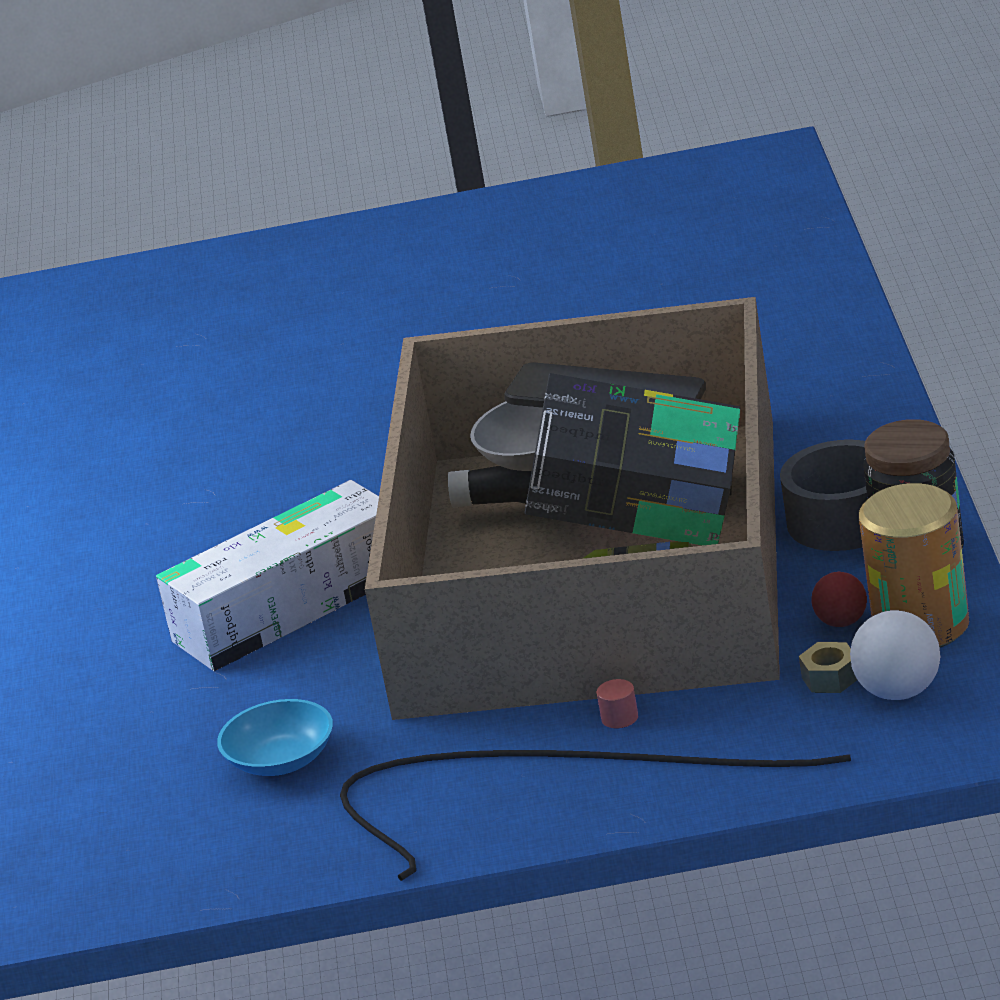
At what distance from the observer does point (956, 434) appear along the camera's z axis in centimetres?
477.0

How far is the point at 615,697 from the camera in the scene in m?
2.759

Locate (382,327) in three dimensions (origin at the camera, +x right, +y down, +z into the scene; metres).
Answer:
(-0.109, -0.160, 3.400)

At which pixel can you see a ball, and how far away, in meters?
[839, 599], 2.815 meters

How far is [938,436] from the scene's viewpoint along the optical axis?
9.386 ft

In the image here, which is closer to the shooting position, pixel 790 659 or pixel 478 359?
pixel 790 659

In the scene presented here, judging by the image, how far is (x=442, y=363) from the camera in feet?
10.211

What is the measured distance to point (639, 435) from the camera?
2875 mm

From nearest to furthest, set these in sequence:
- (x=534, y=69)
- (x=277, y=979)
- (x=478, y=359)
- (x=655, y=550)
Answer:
1. (x=655, y=550)
2. (x=478, y=359)
3. (x=277, y=979)
4. (x=534, y=69)

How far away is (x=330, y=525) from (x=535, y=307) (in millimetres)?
490

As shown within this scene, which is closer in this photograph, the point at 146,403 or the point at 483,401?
the point at 483,401

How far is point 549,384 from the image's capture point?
9.530ft

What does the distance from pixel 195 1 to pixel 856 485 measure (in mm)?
3452

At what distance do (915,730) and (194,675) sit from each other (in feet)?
1.951

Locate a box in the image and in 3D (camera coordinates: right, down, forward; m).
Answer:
[271, 577], at (-0.182, 0.062, 2.931)

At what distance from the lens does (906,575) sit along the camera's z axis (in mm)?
2757

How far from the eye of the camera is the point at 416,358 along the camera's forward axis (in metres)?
3.107

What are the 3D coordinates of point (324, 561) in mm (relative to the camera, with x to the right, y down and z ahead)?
(-141, 50, 2957)

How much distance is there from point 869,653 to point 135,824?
0.565 m
